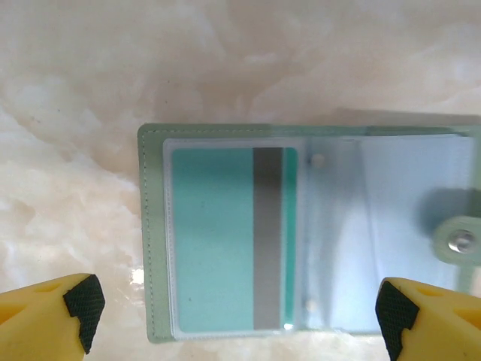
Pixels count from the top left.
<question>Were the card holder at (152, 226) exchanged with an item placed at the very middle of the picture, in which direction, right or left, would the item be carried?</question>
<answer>left</answer>
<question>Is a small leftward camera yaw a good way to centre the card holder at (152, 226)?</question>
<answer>yes</answer>
